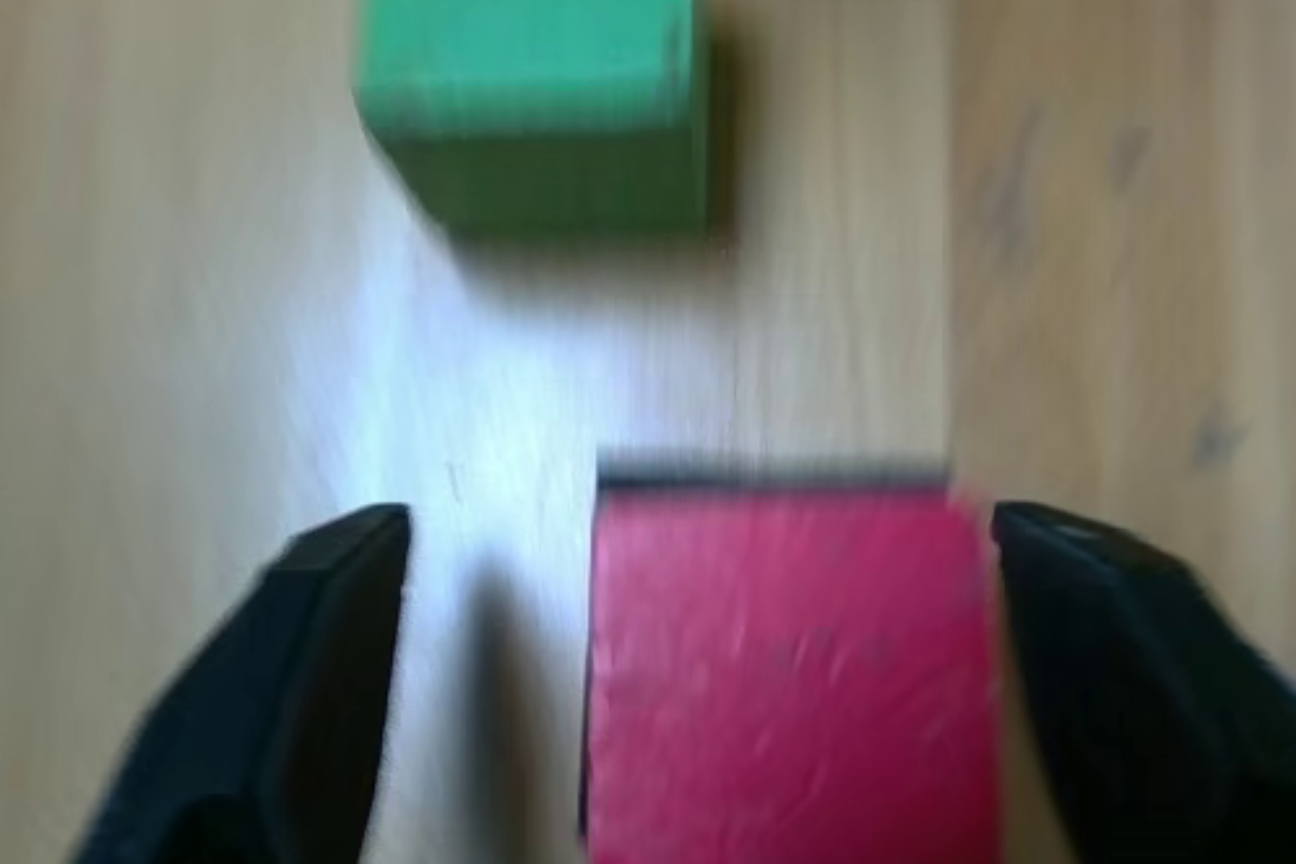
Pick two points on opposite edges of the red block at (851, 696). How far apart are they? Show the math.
Real size ≈ 4.2 cm
Edge pixels: (589, 696), (995, 696)
Size in pixels = 995 - 589 = 406 px
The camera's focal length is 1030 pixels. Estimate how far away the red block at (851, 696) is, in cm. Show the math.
Distance = focal length · real size / size in pixels = 1030 · 4.2 / 406 = 10.7 cm
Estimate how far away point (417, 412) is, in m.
0.155
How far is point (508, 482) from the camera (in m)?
0.151
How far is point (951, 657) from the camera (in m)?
0.106
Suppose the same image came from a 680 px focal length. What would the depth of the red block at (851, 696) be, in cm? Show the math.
Distance = focal length · real size / size in pixels = 680 · 4.2 / 406 = 7.0 cm
